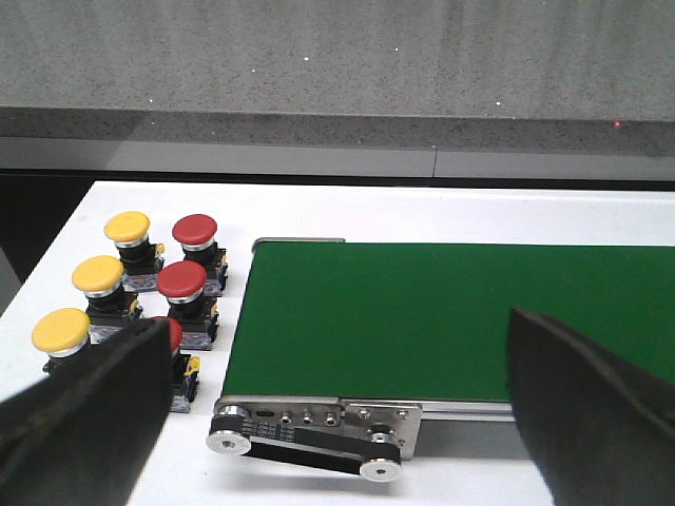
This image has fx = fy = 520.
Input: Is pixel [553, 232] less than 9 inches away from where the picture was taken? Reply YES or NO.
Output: NO.
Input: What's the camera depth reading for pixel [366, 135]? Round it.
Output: Approximately 23 inches.
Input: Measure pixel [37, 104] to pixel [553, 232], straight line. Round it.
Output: Approximately 23 inches.
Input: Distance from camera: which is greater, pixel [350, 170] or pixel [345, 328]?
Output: Pixel [350, 170].
